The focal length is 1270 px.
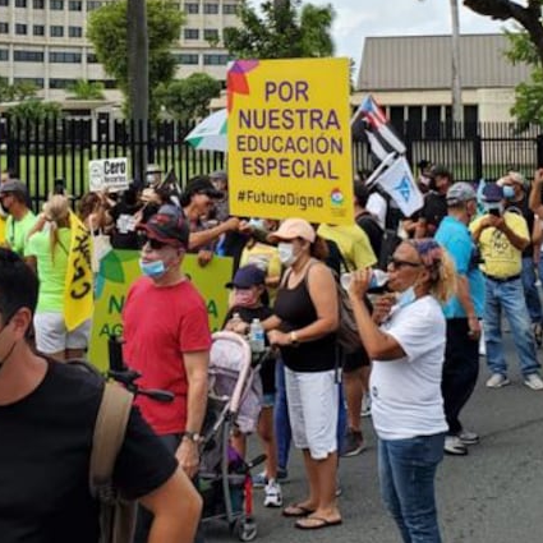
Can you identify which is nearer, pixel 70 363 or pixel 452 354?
pixel 70 363

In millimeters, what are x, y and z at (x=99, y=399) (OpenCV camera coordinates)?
(-396, 292, 2944)

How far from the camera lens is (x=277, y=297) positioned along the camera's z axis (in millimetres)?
7218

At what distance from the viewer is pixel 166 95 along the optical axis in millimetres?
74314

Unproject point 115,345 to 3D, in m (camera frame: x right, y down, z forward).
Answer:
(-0.91, 0.43, 7.50)

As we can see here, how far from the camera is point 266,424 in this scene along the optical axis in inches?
303

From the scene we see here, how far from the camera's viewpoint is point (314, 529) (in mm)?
7164

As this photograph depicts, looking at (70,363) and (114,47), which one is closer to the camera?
(70,363)

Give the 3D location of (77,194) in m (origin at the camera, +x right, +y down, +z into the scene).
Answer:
(-3.07, -1.20, 20.03)

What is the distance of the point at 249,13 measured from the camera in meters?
25.1

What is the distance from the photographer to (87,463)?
114 inches

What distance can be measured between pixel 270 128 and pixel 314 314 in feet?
7.31

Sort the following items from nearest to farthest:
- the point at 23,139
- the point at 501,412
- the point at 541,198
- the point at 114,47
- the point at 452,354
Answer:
the point at 452,354
the point at 501,412
the point at 541,198
the point at 23,139
the point at 114,47

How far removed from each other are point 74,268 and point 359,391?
2.34 m

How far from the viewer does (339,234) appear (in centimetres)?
926

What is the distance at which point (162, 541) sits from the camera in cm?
292

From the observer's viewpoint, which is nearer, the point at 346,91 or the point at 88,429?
the point at 88,429

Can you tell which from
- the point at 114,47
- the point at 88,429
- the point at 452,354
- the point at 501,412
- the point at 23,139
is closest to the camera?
the point at 88,429

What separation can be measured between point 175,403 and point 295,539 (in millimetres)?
1588

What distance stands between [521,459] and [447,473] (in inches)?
24.9

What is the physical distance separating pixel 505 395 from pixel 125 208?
4221mm

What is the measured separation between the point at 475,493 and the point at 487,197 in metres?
4.61

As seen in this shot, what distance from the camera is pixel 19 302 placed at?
297 centimetres
